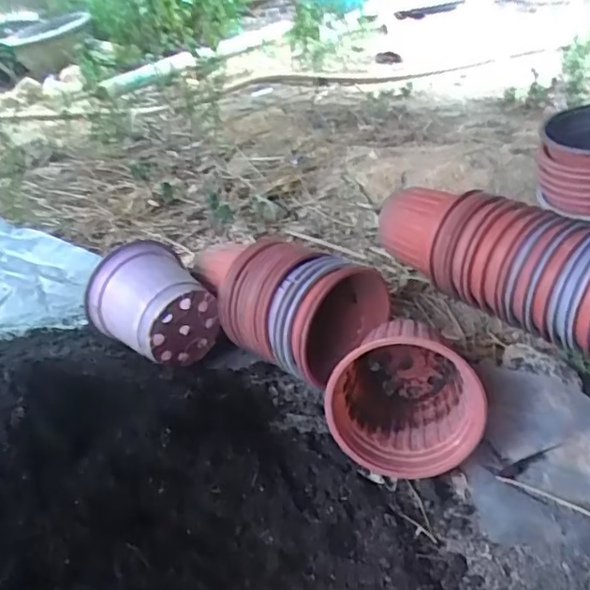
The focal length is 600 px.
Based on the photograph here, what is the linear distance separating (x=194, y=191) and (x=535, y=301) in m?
0.934

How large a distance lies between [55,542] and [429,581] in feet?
1.146

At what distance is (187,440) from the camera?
0.652 meters

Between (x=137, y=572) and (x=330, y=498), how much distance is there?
0.744ft

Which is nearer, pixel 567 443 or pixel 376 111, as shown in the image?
pixel 567 443

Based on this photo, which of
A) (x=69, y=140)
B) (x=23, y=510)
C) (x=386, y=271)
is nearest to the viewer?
(x=23, y=510)

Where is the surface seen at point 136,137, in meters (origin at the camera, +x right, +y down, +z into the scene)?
(-0.557, -0.554, 2.108)

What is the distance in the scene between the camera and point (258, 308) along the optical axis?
83.3cm

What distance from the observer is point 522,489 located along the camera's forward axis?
0.689 m

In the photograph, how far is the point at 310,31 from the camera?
2.589 metres

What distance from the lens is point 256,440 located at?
72.2 centimetres

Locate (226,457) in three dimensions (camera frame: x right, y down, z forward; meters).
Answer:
(-0.077, 0.183, 0.675)

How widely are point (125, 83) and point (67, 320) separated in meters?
1.859

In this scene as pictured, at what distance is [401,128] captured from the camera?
1758mm

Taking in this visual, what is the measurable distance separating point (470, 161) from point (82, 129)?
150.6cm

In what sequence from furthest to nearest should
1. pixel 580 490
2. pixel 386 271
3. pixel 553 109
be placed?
pixel 553 109, pixel 386 271, pixel 580 490

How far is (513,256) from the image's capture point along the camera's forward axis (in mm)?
845

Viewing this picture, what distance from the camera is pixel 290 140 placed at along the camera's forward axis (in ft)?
5.685

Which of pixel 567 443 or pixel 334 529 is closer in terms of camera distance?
pixel 334 529

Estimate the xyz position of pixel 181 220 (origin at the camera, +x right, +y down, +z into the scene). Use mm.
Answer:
(-264, -173, 1393)

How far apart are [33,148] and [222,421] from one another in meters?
1.543

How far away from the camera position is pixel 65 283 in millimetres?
1181
